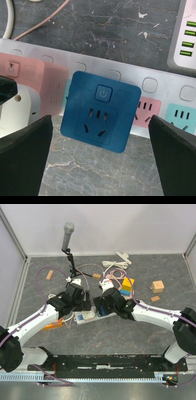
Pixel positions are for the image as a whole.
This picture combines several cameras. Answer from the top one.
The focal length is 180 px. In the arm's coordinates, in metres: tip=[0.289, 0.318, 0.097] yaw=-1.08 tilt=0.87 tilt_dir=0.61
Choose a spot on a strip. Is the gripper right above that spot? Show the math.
Strip: pixel (191, 96)
Where the gripper would land: (100, 118)
Gap right in the picture ≈ 0.092 m
Gap up in the picture ≈ 0.018 m
Picture right, in the arm's axes = (cos(yaw), sin(yaw)) = (cos(-1.08), sin(-1.08)) = (0.471, -0.882)
Picture up, in the arm's axes = (-sin(yaw), cos(yaw)) = (0.882, 0.471)
Move = gap right × picture right + gap up × picture up = 0.092 × (0.471, -0.882) + 0.018 × (0.882, 0.471) = (0.059, -0.073) m
Target = tip + move = (0.289, 0.318) + (0.059, -0.073) = (0.348, 0.245) m
Length of the move = √(0.059² + (-0.073)²) = 0.094 m
Lined up (within 0.02 m)? 0.094 ≥ 0.02, so no
